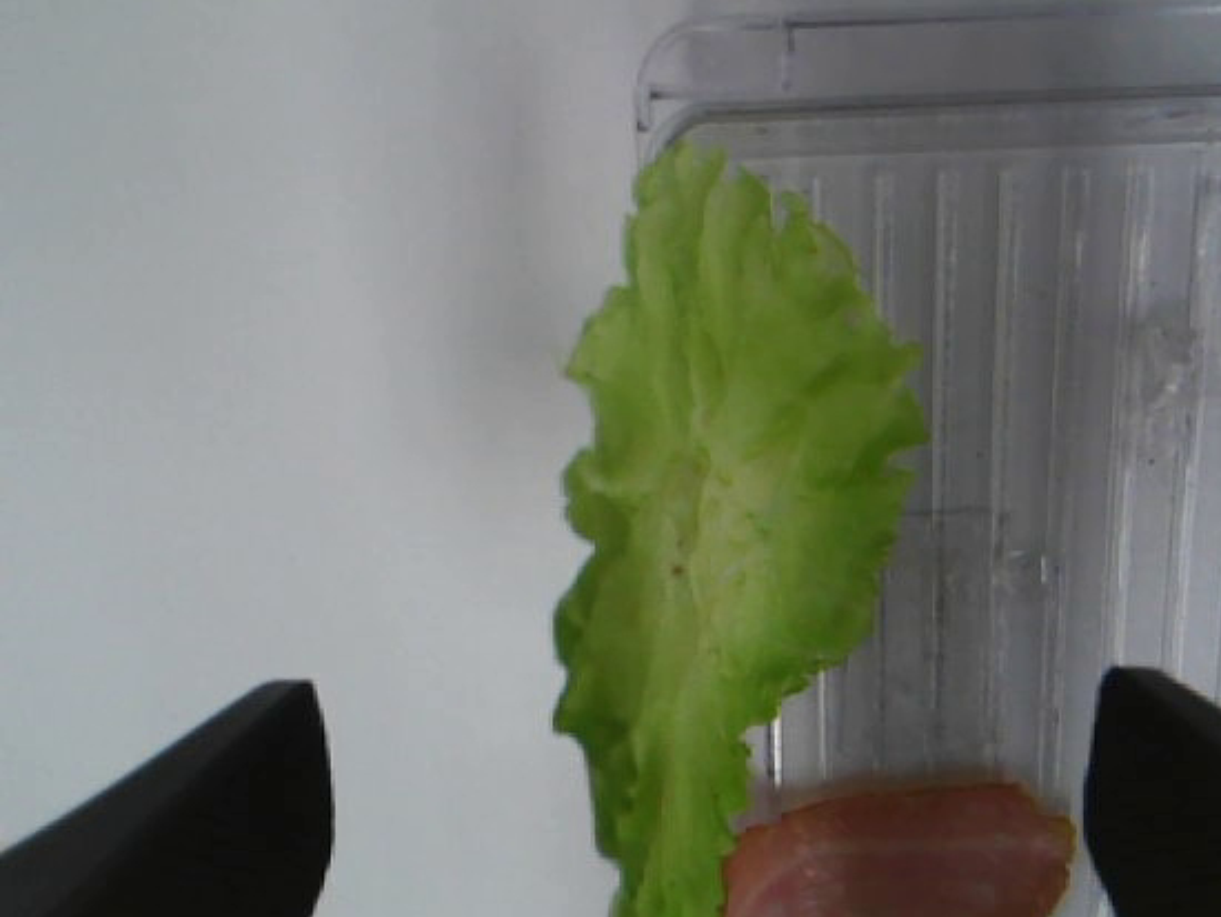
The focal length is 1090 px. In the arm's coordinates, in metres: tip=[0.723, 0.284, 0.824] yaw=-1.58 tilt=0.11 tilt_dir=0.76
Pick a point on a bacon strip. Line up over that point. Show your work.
Bacon strip: at (904, 891)
Where the gripper would land: (724, 573)
Gap right in the picture ≈ 0.038 m
Gap up in the picture ≈ -0.081 m
Picture right, in the arm's axes = (cos(yaw), sin(yaw)) = (cos(-1.58), sin(-1.58)) = (-0.009, -1.000)
Picture up, in the arm's axes = (-sin(yaw), cos(yaw)) = (1.000, -0.009)
Move = gap right × picture right + gap up × picture up = 0.038 × (-0.009, -1.000) + (-0.081) × (1.000, -0.009) = (-0.081, -0.037) m
Goal = tip + move = (0.723, 0.284) + (-0.081, -0.037) = (0.642, 0.247) m
Distance to move = √((-0.081)² + (-0.037)²) = 0.089 m
Lined up before moving (within 0.02 m)? 0.089 ≥ 0.02, so no
